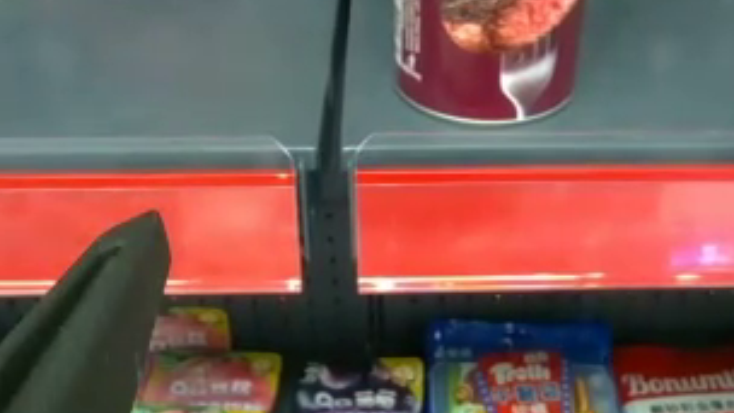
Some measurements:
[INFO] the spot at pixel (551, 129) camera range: 252 mm
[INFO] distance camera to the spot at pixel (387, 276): 258 mm
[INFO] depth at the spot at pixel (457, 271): 256 mm
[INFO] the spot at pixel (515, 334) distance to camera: 669 mm
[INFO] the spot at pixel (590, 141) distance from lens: 246 mm
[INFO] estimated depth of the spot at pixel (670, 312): 702 mm
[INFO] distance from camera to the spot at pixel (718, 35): 306 mm
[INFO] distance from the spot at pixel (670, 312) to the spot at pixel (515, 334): 155 mm
